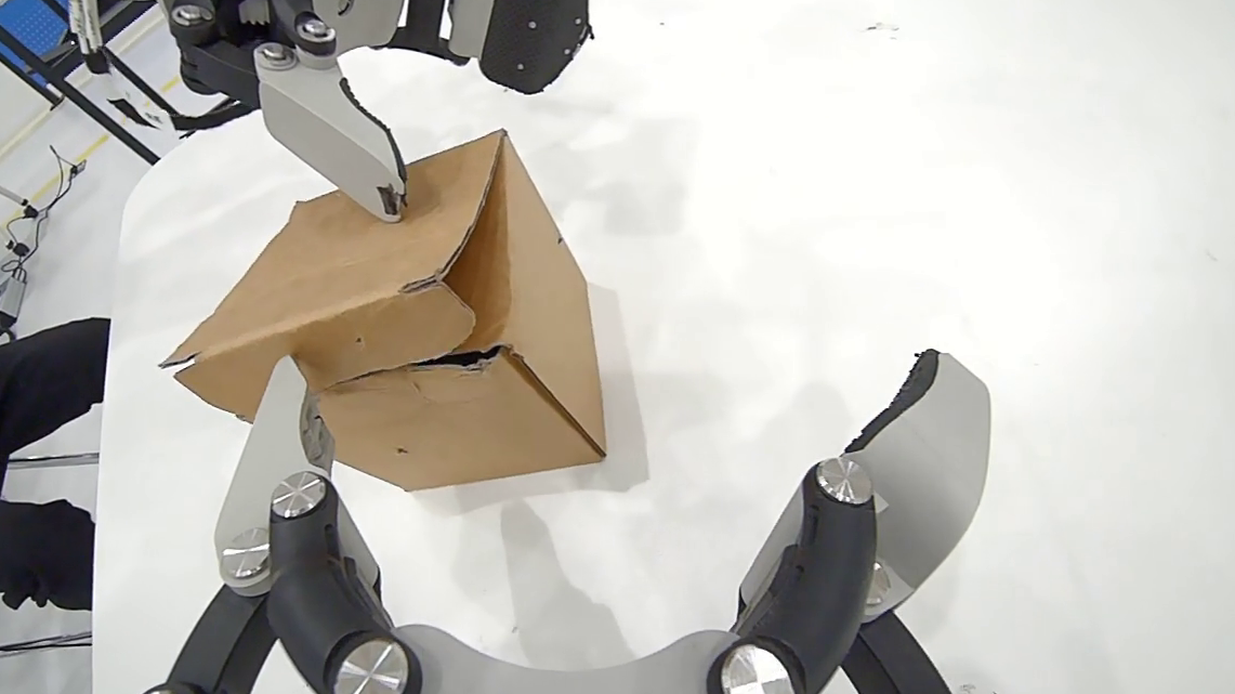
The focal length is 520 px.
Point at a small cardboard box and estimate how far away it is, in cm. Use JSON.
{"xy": [441, 335], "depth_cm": 11.3}
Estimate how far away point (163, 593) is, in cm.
21.9
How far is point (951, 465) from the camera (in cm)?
7.2
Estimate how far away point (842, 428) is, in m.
0.160
